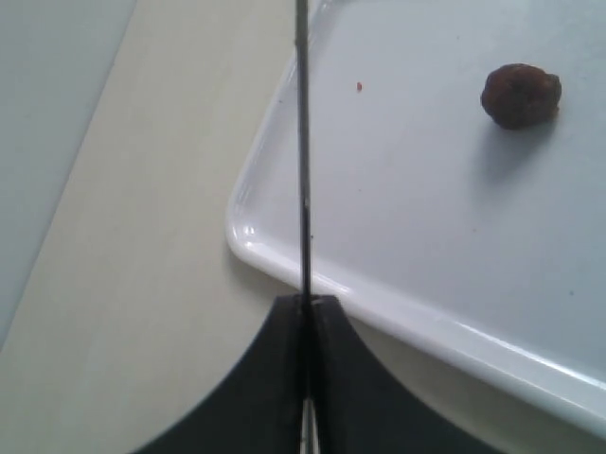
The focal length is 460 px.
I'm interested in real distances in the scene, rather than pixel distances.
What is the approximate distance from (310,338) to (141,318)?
0.753 ft

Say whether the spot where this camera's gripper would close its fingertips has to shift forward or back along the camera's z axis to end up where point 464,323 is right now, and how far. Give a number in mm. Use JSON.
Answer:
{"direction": "forward", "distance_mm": 75}

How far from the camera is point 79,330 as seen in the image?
0.333 metres

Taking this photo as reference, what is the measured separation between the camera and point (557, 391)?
0.169 meters

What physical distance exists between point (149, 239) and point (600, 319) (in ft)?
0.860

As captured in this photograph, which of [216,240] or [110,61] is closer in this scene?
[216,240]

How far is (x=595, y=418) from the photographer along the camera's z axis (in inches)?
6.35

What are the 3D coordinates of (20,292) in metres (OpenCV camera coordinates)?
(-0.230, 0.071, 0.385)

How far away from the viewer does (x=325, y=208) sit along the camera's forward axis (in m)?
0.250

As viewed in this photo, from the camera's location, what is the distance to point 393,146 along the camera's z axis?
23.9 cm

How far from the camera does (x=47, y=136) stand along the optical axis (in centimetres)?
38.4

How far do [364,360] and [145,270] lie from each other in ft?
0.845

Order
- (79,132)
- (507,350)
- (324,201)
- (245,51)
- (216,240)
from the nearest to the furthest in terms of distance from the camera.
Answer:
(507,350) → (324,201) → (216,240) → (245,51) → (79,132)

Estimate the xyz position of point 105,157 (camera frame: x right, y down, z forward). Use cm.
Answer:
(-16.0, -4.0, 38.3)

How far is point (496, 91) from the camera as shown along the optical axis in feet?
0.636

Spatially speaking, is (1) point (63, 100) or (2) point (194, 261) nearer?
(2) point (194, 261)

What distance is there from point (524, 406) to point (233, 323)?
14.8 cm

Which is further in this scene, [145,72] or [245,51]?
[145,72]

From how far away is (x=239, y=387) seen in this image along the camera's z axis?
0.250 ft

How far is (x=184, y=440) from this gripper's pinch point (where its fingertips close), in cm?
6.1

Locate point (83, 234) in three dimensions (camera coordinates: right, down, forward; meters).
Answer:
(-0.170, 0.022, 0.367)

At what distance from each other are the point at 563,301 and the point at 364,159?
0.113m

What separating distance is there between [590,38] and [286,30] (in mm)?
178

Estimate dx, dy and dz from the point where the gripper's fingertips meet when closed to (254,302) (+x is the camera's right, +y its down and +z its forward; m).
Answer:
(-0.028, 0.021, 0.137)

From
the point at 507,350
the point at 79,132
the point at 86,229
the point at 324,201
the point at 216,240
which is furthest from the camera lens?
the point at 79,132

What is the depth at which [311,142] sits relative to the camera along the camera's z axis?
270 mm

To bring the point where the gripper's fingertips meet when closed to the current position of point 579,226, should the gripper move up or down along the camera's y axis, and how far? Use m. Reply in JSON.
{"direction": "up", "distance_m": 0.024}
